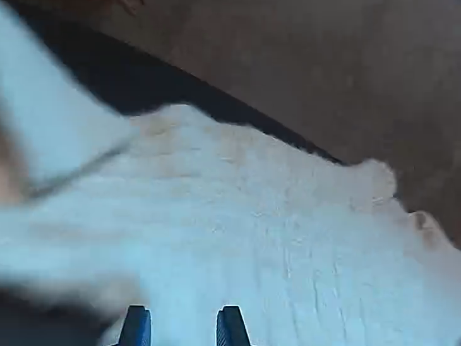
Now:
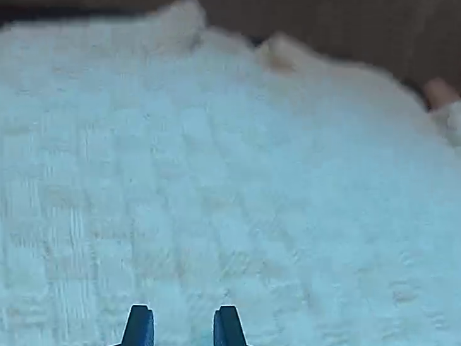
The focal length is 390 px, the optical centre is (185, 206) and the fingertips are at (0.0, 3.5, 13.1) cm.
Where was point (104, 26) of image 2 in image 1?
[324, 165]
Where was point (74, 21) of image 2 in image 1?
[299, 149]
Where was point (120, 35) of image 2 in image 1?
[336, 181]
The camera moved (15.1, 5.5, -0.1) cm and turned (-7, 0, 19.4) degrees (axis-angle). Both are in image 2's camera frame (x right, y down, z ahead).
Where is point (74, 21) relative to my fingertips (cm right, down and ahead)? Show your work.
In image 1: (299, 149)
Lens distortion: too large to triangulate
Depth ≈ 27.6 cm
Right of the camera ≈ -8.8 cm
Down from the camera ≈ -14.7 cm
From the fingertips = (right, down, depth) − fingertips = (-8.8, -14.7, 27.6) − (0.0, 3.5, 13.1) = (-8.8, -18.2, 14.5) cm
Between the fingers? no
